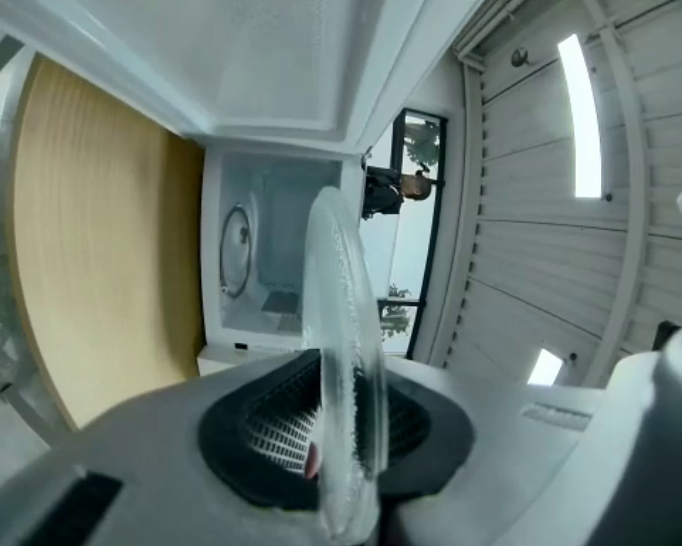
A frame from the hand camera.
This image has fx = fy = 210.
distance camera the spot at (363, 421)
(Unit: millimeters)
It's 85 mm away.

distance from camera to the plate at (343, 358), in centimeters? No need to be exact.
Roughly 10 cm from the viewpoint.

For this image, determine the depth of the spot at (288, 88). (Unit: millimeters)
Roughly 130 mm.

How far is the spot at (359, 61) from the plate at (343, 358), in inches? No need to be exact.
They're about 6 in apart.

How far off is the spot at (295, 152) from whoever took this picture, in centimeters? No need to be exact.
Somewhere near 27 cm.

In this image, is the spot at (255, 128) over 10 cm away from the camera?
Yes.

